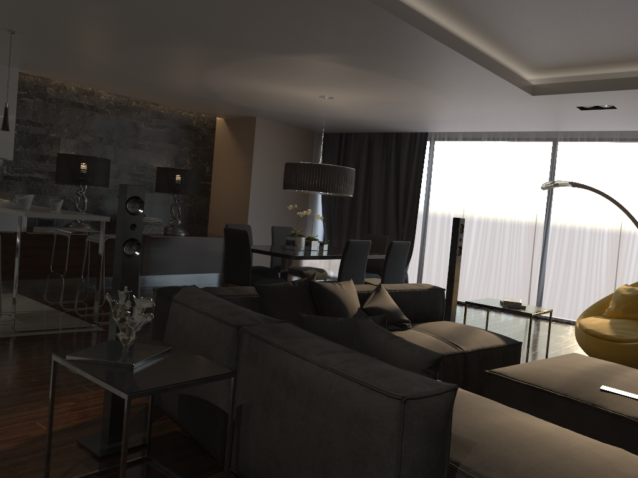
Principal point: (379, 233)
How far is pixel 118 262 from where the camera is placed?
2.61 m

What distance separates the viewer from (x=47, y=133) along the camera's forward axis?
6777mm

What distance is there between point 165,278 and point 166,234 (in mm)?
638

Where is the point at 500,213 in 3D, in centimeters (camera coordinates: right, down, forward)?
(175, -29, 791)

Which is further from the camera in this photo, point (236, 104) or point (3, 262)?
point (236, 104)

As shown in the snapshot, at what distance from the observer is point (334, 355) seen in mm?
2085

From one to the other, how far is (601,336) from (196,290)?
345 cm

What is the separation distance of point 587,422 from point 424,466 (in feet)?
4.39

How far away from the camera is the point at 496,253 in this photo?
7934mm

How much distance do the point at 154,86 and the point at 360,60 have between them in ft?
10.3

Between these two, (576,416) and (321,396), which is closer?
(321,396)

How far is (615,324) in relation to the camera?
497 cm

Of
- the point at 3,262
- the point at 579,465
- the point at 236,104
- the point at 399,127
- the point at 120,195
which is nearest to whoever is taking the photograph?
the point at 579,465

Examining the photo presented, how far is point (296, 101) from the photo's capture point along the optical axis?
658 centimetres

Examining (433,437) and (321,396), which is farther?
(321,396)

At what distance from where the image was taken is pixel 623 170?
7019mm

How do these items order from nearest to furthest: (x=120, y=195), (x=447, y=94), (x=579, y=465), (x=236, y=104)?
(x=579, y=465)
(x=120, y=195)
(x=447, y=94)
(x=236, y=104)

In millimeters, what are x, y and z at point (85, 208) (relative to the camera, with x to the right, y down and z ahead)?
(-3689, -311, 6871)

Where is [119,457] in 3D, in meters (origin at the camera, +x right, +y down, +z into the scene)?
(-1.21, 1.04, 2.55)

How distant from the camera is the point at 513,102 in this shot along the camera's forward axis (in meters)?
5.61

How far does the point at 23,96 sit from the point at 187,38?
11.3ft

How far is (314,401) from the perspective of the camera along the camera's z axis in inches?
78.1

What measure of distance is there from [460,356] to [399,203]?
16.9 ft
